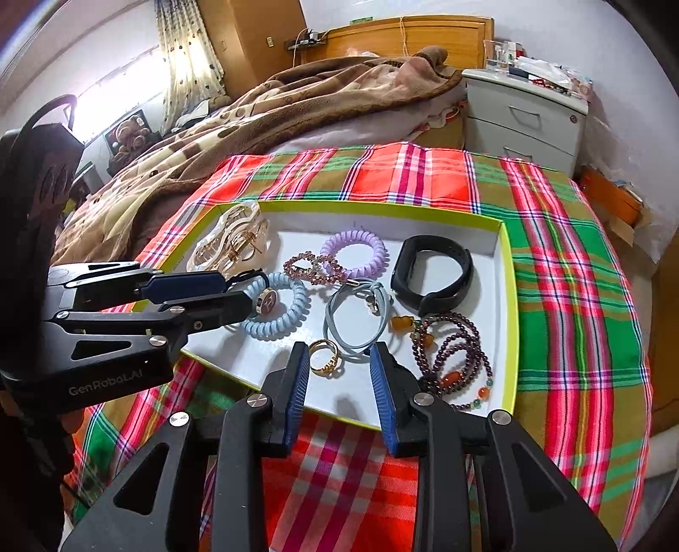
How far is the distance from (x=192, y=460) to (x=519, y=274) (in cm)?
22.1

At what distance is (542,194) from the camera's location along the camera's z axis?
0.714 feet

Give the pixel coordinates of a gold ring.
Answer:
(325, 361)

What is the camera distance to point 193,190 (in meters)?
0.45

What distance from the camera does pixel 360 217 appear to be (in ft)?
0.69

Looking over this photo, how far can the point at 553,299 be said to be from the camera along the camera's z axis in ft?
0.48

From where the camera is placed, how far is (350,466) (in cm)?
11.7

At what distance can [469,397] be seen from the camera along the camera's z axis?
124 millimetres

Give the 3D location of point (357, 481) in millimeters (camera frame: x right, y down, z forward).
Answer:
(10, 105, 111)

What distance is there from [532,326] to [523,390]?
0.05m

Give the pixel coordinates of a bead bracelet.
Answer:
(454, 353)

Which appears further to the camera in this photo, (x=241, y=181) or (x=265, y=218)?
(x=241, y=181)

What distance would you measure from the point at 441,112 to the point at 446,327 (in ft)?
2.63

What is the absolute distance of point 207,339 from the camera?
0.601 feet

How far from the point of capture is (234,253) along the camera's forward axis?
0.660ft

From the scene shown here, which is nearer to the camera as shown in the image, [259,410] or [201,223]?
[259,410]

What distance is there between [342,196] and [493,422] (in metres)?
0.25

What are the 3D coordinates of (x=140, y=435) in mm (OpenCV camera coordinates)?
(-160, 121, 139)

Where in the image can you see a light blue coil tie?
[279,323]

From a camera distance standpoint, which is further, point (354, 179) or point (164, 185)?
point (164, 185)
